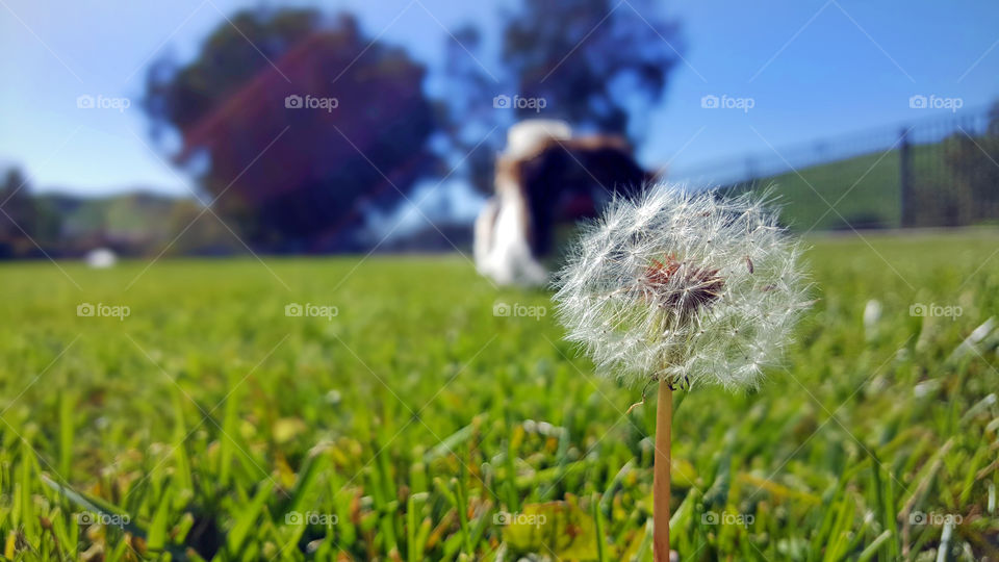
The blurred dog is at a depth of 1.3 m.
